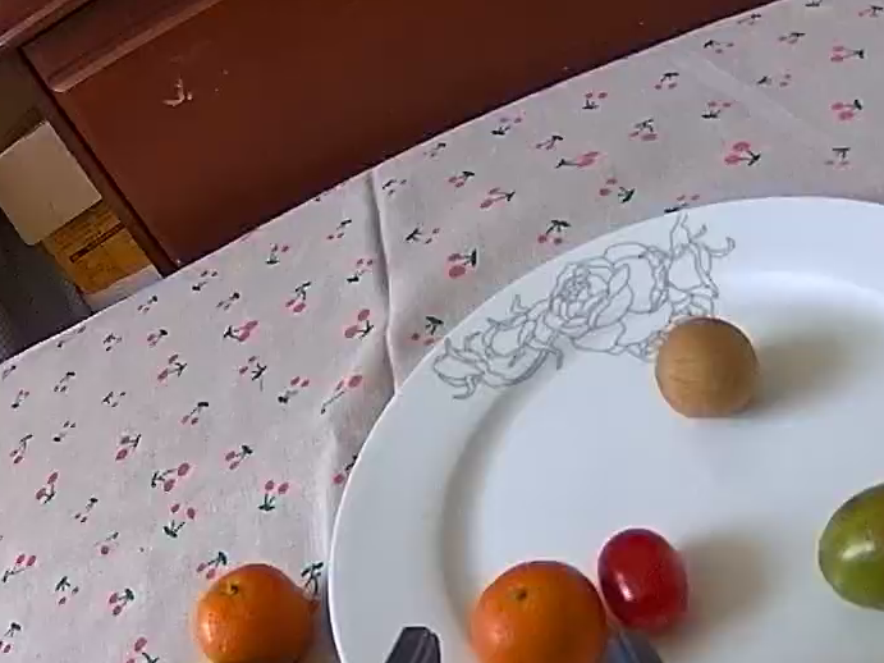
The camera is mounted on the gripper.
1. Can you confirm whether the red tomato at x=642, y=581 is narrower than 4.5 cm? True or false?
True
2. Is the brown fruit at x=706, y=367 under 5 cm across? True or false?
True
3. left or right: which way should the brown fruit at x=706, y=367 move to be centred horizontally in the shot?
Left
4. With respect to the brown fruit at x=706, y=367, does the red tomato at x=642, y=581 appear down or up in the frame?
Down
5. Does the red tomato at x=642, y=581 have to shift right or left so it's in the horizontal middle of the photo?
Left
